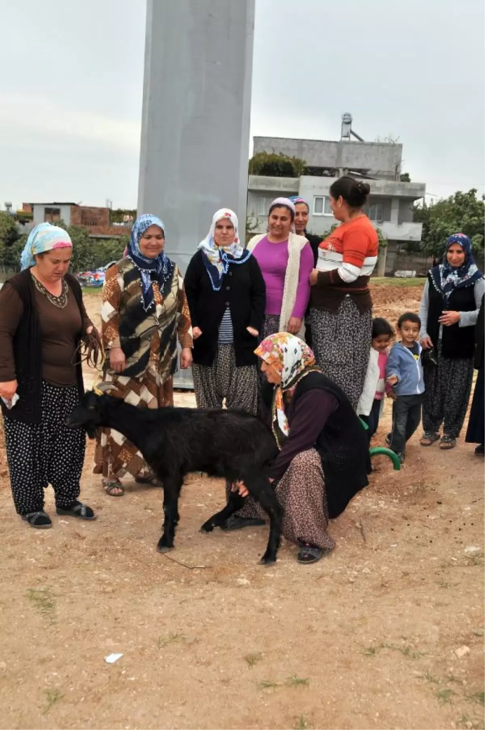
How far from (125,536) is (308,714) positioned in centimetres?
205

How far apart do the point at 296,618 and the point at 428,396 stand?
343 centimetres

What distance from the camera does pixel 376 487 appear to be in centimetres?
552

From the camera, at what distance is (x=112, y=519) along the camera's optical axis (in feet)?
15.1

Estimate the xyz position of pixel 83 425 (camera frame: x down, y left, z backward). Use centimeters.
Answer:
(37, 96, -420)

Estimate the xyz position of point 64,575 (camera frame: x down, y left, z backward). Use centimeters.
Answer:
(114, 96, -374)

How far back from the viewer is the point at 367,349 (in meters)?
5.02

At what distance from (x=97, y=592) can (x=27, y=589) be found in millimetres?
352

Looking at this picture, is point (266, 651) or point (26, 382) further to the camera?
point (26, 382)

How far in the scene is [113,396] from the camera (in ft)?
14.0

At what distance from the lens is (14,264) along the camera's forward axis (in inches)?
1631

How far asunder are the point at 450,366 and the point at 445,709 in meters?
3.96

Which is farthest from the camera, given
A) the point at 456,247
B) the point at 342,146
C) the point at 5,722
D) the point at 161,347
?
the point at 342,146

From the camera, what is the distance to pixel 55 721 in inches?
99.3

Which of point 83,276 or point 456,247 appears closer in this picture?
point 456,247

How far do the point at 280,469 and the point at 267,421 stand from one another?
1.85ft

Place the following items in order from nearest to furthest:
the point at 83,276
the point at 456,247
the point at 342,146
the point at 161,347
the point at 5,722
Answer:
1. the point at 5,722
2. the point at 161,347
3. the point at 456,247
4. the point at 83,276
5. the point at 342,146

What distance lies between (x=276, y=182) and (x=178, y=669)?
127 ft

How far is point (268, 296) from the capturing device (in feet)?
16.8

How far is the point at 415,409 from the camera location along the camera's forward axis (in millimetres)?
5984

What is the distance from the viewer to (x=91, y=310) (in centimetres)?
1936

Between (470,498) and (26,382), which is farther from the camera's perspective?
(470,498)

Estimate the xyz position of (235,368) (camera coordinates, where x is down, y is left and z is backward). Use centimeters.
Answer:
(3, 5, -504)
